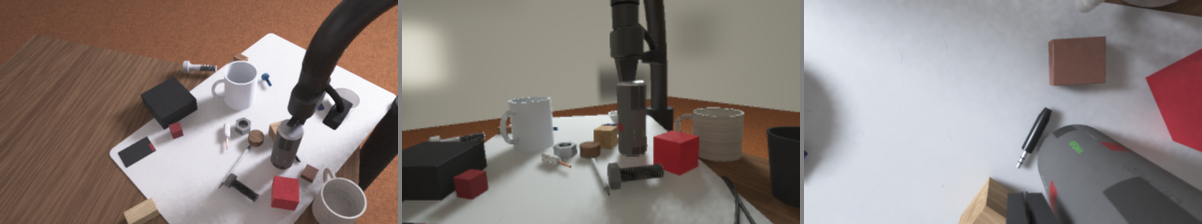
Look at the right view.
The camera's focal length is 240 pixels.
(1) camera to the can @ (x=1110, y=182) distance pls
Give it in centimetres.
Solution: Depth: 8.2 cm.
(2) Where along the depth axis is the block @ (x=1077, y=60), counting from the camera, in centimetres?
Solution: Its depth is about 14.4 cm.
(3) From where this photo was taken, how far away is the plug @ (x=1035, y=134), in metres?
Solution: Close to 0.158 m.
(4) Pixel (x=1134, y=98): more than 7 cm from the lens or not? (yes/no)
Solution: yes
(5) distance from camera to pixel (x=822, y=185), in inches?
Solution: About 6.8 in from the camera.
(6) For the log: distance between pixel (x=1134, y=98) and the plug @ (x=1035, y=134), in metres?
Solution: About 0.074 m apart.
